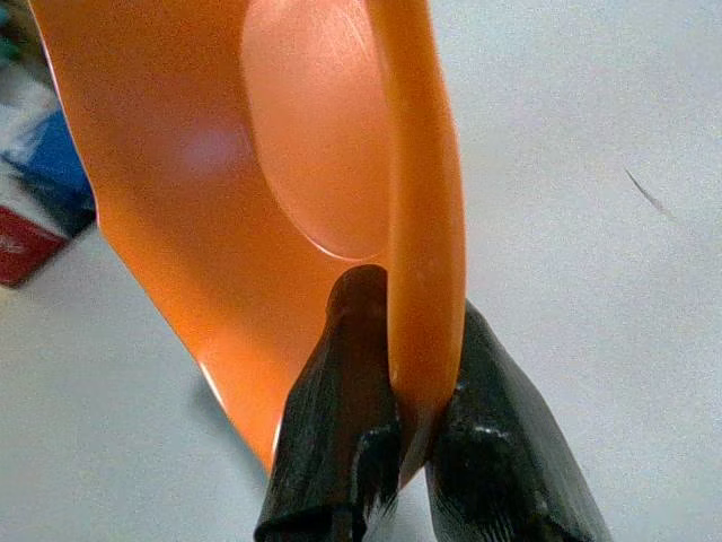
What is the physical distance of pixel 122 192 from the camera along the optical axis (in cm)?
20.2

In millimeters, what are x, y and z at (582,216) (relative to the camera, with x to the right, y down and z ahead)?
(104, -23, 215)

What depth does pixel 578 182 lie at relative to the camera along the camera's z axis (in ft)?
0.745

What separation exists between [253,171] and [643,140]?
184mm

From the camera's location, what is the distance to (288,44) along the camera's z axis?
146mm

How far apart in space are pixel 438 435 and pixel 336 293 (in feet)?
0.112

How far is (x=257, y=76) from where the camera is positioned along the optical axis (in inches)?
6.48

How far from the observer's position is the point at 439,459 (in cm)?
6.2

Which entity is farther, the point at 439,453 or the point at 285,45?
the point at 285,45

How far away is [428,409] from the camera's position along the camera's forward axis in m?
0.062

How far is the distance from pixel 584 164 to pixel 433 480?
0.692ft

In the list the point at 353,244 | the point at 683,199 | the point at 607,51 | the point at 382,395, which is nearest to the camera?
the point at 382,395

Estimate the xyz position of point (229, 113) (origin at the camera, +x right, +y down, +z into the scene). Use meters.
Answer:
(-0.052, -0.060, 0.180)

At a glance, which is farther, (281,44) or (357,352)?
(281,44)

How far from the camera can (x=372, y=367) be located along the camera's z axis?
6.4 centimetres

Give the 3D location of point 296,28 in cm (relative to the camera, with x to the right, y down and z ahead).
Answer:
(-2.0, -7.3, 14.1)

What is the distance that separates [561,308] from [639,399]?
1.85 inches

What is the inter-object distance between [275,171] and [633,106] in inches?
7.36

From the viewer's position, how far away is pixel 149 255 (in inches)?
8.03

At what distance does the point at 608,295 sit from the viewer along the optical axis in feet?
0.617

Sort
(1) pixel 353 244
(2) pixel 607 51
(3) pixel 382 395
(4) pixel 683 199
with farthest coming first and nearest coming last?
(2) pixel 607 51 → (4) pixel 683 199 → (1) pixel 353 244 → (3) pixel 382 395

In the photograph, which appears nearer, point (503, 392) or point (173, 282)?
point (503, 392)

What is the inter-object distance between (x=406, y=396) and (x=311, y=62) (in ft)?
0.370
